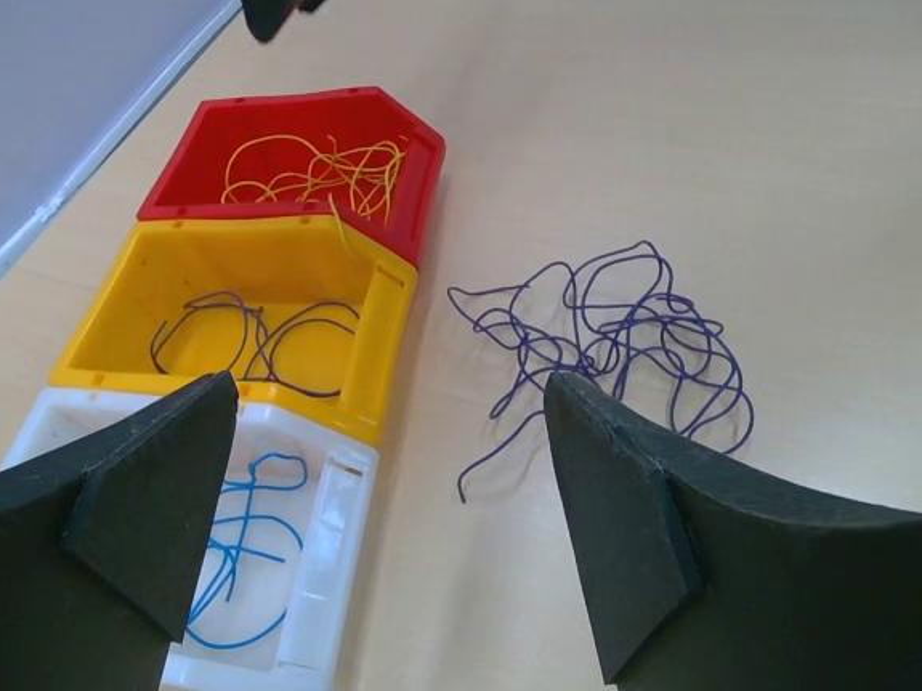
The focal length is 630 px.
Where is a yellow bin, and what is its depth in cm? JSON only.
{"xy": [286, 266], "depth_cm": 39.5}
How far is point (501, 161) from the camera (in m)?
0.471
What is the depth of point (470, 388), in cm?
37.0
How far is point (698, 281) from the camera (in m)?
0.378
